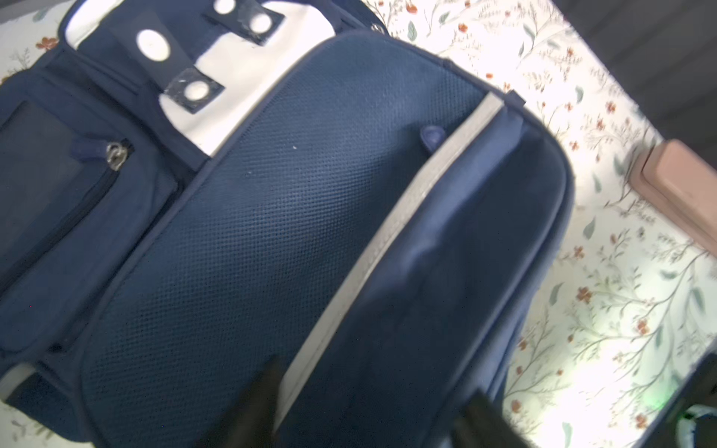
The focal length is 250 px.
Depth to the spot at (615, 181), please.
326 mm
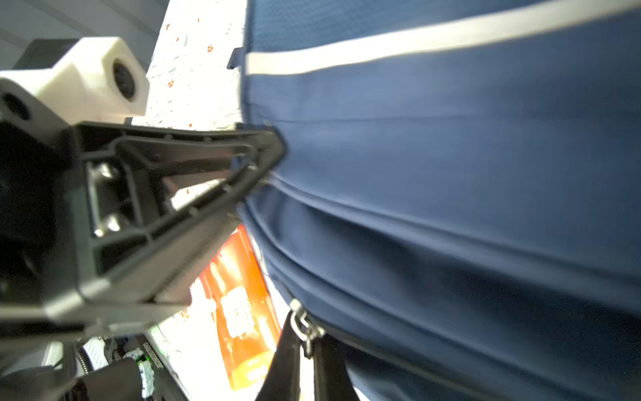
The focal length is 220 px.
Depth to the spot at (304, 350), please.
73 mm
